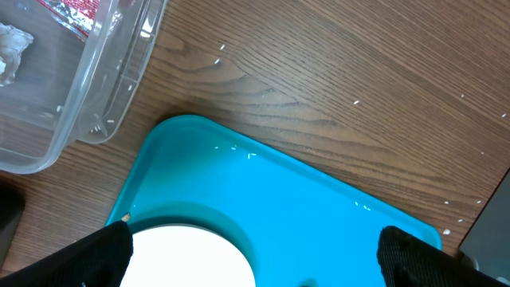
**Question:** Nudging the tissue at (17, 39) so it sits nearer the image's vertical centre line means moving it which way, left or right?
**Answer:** right

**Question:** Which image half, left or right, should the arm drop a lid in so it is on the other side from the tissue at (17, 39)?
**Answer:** right

